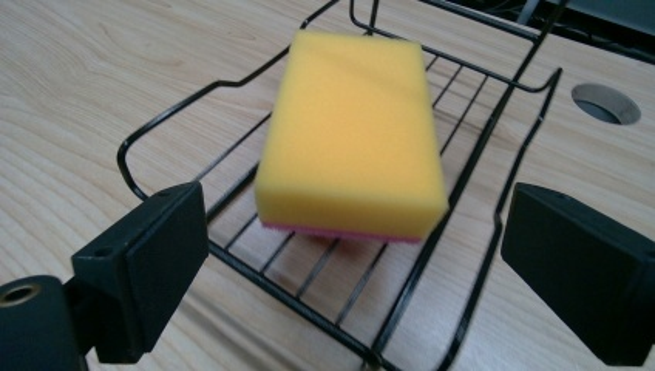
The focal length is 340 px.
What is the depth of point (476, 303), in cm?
16.2
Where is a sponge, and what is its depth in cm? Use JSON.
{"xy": [348, 181], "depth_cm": 12.0}
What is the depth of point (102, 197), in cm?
18.8
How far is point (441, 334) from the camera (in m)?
0.153
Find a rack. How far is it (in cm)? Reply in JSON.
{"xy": [251, 248], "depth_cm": 17.3}
